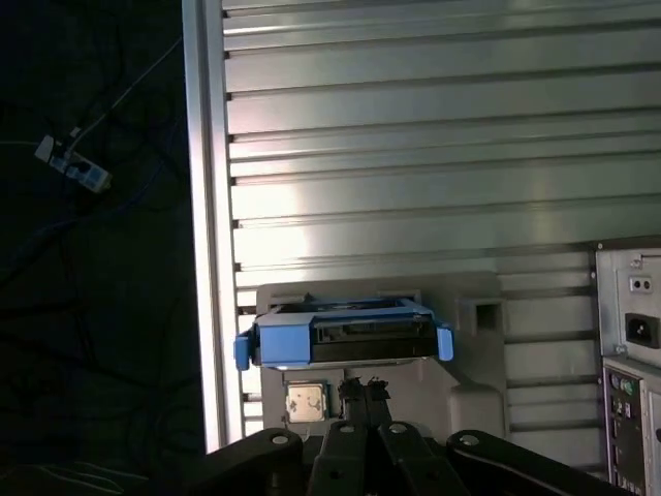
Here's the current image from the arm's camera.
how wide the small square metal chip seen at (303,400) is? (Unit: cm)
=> Maybe 3.5 cm.
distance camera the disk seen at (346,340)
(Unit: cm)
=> It's 21.6 cm away.
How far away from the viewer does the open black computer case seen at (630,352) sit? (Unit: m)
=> 0.335 m, roughly.
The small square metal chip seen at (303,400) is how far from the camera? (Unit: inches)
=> The depth is 13.8 in.
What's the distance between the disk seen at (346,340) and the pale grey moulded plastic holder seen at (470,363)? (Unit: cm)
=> Best guess: 19.2 cm.
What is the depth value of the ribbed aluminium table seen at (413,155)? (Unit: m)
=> 0.370 m from the camera.
